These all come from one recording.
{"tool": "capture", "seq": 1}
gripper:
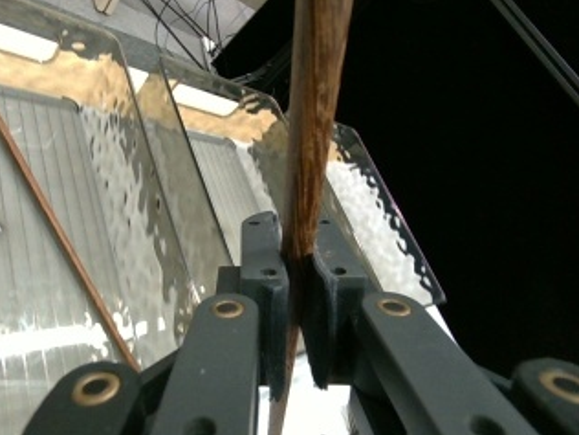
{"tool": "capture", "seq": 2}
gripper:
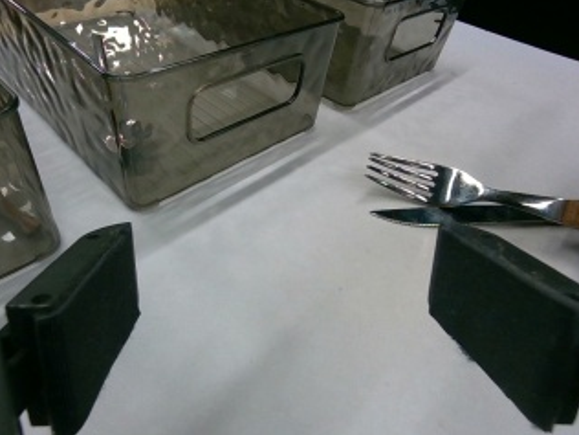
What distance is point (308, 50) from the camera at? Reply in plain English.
The distance between the lens and point (308, 50) is 22.8 centimeters.

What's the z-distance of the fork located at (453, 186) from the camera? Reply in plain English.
The camera sees the fork located at (453, 186) at a depth of 25.1 centimeters.

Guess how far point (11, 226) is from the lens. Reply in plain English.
The distance between the camera and point (11, 226) comes out to 15.2 centimeters.

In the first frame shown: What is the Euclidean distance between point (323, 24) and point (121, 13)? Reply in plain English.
Measured point to point, point (323, 24) and point (121, 13) are 200.2 centimeters apart.

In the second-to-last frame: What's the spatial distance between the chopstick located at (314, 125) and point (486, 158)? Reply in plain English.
From the chopstick located at (314, 125) to point (486, 158) it is 122.1 centimeters.

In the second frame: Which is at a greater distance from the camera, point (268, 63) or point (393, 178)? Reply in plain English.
Of point (268, 63) and point (393, 178), the more distant from the viewpoint is point (393, 178).

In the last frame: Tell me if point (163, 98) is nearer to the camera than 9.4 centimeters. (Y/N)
N

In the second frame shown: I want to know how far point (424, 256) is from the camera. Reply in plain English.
The camera is separated from point (424, 256) by 21.7 centimeters.

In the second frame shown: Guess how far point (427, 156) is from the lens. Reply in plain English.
The range from the camera to point (427, 156) is 28.6 centimeters.

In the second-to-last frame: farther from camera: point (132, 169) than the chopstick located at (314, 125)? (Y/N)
Y

